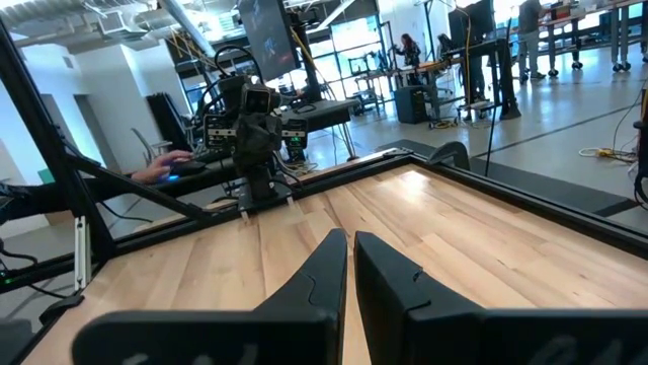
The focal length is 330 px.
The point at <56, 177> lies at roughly 0.640 meters from the camera.
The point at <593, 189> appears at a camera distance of 2.011 meters.
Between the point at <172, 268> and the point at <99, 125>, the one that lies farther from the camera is the point at <99, 125>.
